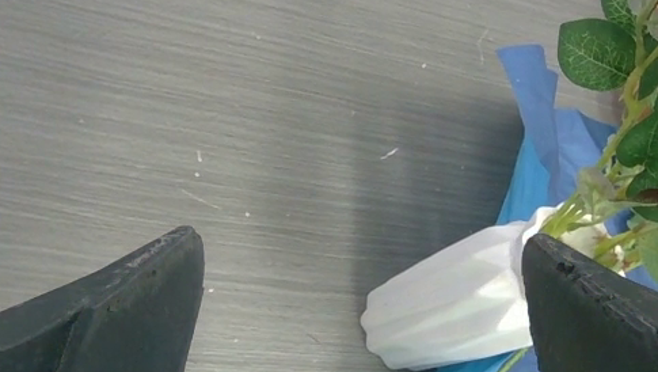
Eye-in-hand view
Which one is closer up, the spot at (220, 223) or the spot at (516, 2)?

The nearer to the camera, of the spot at (220, 223) and the spot at (516, 2), is the spot at (220, 223).

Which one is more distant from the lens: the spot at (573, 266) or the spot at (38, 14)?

Of the two, the spot at (573, 266) and the spot at (38, 14), the farther is the spot at (38, 14).

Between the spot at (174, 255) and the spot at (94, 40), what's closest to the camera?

Looking at the spot at (174, 255) and the spot at (94, 40), what sits nearer the lens is the spot at (174, 255).

